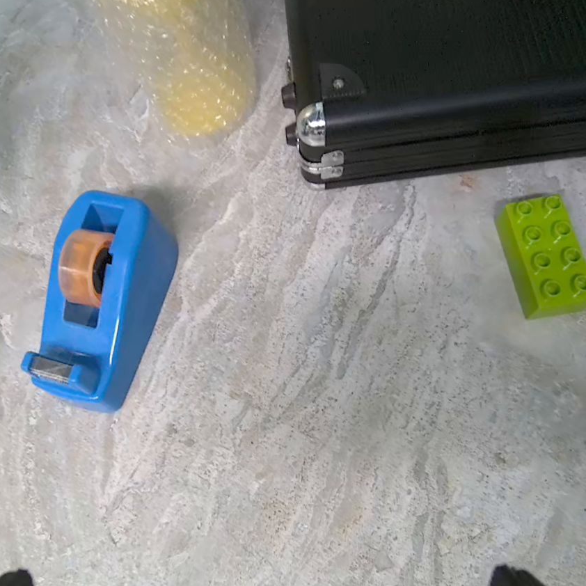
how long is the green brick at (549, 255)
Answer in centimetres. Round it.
7 centimetres

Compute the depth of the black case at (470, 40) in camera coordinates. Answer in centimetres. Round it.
27 centimetres

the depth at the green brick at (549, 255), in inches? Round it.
11 inches

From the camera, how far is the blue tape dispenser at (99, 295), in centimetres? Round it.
27 centimetres

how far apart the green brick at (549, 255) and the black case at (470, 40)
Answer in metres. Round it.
0.12 metres

